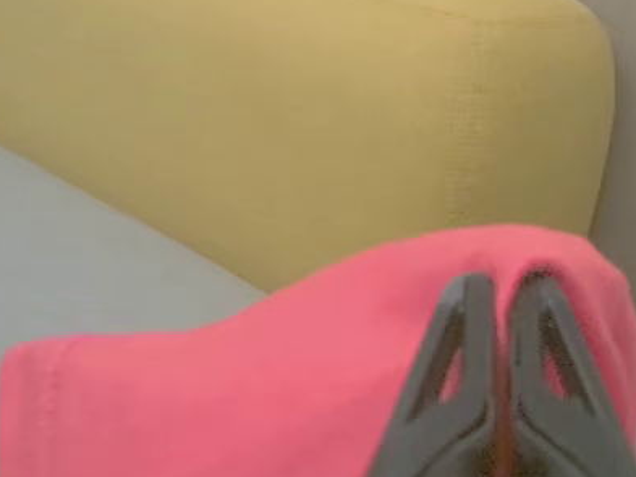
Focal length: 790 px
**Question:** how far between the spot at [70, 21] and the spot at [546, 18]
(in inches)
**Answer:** about 23.6 inches

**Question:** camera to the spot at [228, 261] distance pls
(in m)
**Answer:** about 0.938 metres

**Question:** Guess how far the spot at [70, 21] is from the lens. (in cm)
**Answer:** about 104.1 centimetres

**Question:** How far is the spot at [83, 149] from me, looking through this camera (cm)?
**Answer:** about 109.3 centimetres

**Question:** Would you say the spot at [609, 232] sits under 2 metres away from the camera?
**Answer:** yes

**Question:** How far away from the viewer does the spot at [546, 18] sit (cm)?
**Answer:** about 71.8 centimetres

